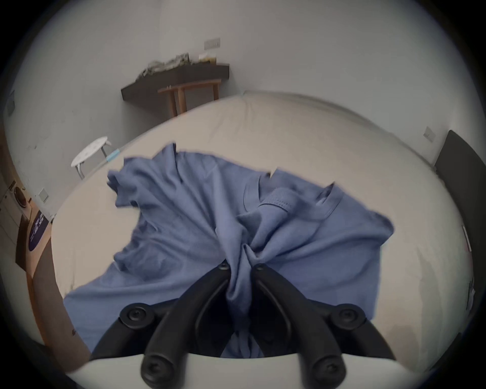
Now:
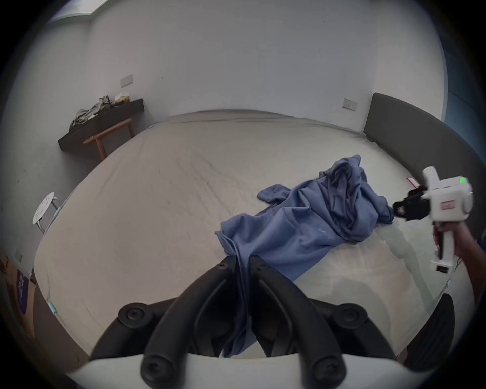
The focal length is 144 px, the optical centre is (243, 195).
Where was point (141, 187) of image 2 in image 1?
[289, 153]
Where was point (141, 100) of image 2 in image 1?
[228, 66]
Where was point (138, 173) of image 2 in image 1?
[269, 134]
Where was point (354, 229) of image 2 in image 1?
out of view
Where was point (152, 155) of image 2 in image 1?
[274, 121]
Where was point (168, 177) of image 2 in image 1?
[321, 153]
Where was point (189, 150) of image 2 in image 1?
[321, 131]
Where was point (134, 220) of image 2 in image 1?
hidden
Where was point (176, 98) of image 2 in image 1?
[268, 73]
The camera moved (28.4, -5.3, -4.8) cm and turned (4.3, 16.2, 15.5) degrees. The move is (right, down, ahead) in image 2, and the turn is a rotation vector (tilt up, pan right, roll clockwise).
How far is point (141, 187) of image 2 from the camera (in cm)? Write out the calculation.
In image 1: (289, 153)
Lens distortion: too large to triangulate
Depth ≈ 34.9 cm
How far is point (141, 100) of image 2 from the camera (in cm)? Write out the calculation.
In image 1: (228, 66)
Lens distortion: too large to triangulate
Depth ≈ 95.6 cm
